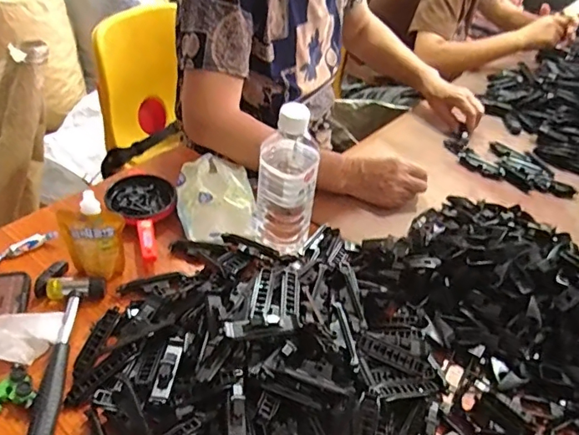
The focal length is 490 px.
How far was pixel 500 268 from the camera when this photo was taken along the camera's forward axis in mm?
584

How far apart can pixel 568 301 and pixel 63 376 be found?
0.56 meters

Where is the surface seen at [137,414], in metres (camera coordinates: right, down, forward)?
(-0.138, 0.178, 0.445)

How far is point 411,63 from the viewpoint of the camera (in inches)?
40.95

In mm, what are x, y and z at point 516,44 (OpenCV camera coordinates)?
(563, -428, 1222)

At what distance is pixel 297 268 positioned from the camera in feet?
1.86

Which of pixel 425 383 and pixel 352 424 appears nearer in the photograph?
pixel 352 424

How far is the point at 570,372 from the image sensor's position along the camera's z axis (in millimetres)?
540

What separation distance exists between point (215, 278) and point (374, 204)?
1.041 feet

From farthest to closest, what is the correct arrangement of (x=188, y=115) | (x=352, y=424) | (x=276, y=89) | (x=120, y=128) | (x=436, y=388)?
1. (x=120, y=128)
2. (x=276, y=89)
3. (x=188, y=115)
4. (x=436, y=388)
5. (x=352, y=424)

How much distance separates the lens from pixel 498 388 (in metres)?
0.52

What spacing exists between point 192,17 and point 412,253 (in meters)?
0.44

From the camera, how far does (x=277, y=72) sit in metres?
0.80

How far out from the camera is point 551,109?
40.59 inches

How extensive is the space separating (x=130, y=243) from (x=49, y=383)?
21.2cm

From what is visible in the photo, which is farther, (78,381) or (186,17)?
(186,17)

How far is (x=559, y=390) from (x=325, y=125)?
0.61 meters

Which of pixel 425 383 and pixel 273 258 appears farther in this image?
pixel 273 258

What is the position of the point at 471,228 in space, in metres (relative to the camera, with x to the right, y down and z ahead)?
(0.243, 0.015, 0.657)

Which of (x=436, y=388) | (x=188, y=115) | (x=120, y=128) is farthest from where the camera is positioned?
(x=120, y=128)

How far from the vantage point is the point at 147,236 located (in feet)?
2.06

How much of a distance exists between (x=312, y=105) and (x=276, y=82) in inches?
4.19

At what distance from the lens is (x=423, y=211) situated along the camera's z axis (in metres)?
0.75
